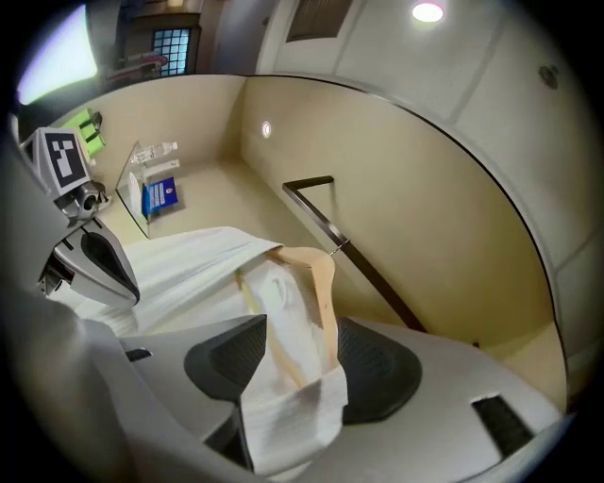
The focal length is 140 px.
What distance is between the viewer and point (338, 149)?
0.408 m

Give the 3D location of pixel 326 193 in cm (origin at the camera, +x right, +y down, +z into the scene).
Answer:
(8.5, -18.7, 51.9)

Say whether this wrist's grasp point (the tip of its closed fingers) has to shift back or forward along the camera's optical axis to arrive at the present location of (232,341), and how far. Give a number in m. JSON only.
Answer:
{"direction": "back", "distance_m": 0.047}

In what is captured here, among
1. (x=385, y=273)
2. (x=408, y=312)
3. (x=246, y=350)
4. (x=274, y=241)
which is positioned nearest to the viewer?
(x=246, y=350)

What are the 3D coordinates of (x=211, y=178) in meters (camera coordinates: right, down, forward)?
(-0.532, -0.377, 0.711)

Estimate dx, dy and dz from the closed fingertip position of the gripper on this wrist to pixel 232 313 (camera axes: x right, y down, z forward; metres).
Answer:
(-0.084, 0.037, 0.056)

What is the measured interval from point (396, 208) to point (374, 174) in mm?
118

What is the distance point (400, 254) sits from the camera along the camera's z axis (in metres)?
0.391

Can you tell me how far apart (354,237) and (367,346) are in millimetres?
470

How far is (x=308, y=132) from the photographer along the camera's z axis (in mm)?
457

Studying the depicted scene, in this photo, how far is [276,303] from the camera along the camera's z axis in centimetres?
19.9

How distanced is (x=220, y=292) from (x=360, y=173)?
0.460 metres

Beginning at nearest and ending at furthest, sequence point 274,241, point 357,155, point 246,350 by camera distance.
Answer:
point 246,350
point 357,155
point 274,241

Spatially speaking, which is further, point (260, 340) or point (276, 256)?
point (276, 256)

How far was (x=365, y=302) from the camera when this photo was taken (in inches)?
20.93

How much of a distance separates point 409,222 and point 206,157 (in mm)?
1180

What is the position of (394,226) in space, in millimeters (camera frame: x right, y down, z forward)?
(265, -49, 378)

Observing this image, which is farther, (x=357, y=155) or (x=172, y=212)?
(x=172, y=212)

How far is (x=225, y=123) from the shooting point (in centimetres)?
70.3

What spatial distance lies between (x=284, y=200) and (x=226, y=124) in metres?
0.691

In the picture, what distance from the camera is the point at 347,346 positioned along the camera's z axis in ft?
0.255

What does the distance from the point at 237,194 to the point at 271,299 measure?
25.97 inches

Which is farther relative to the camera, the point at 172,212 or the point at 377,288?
the point at 172,212

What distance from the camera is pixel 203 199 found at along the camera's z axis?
607 millimetres

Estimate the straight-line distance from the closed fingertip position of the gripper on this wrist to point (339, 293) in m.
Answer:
0.465

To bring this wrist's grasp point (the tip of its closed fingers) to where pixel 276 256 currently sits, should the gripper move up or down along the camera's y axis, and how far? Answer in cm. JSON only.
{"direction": "up", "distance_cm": 2.8}

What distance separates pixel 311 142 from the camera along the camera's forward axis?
0.467 meters
